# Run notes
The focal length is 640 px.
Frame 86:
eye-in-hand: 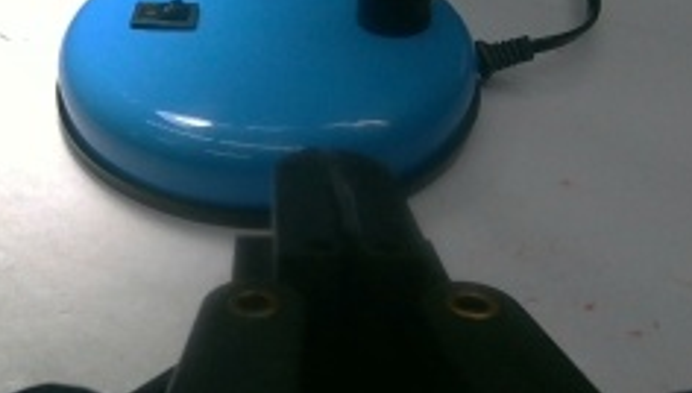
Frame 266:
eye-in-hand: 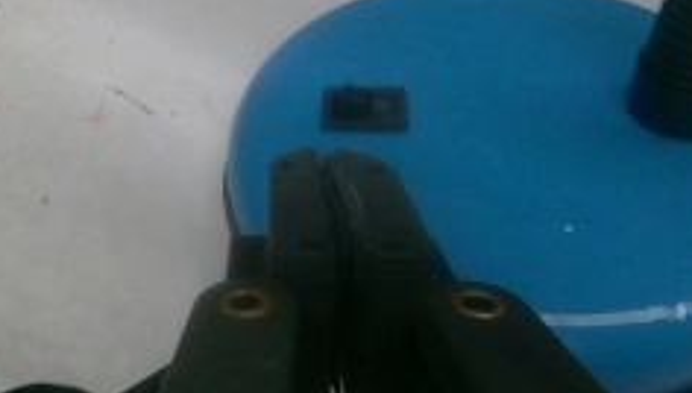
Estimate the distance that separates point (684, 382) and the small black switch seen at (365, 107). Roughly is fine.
89 mm
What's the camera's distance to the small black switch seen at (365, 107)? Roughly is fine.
161 mm
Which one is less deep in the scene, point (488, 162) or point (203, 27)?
point (488, 162)
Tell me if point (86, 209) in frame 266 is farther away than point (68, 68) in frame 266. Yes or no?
no
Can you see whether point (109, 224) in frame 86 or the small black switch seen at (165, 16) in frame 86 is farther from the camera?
the small black switch seen at (165, 16) in frame 86
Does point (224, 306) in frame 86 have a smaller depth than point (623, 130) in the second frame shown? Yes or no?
yes
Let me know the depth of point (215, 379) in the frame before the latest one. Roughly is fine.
60 mm
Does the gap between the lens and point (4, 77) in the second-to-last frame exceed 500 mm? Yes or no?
no
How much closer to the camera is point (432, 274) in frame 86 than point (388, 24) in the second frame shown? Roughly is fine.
106 mm
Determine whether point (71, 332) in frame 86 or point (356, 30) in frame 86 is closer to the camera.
point (71, 332) in frame 86
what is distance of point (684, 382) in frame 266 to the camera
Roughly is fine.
129 mm
